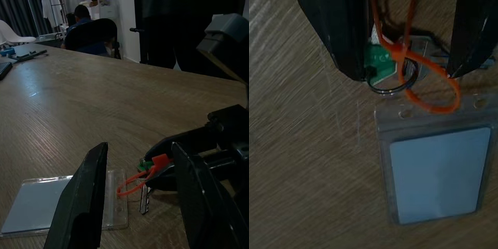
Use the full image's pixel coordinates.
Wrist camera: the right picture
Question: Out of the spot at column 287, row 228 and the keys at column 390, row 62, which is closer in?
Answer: The keys at column 390, row 62.

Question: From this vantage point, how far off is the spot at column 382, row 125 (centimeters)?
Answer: ~13.8 cm.

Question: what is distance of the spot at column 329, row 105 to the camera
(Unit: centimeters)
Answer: ~12.6 cm.

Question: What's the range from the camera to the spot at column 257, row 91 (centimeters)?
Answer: ~11.9 cm.

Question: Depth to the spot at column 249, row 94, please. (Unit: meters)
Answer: ~0.119 m.

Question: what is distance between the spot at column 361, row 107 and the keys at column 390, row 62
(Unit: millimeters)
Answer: ~22 mm.

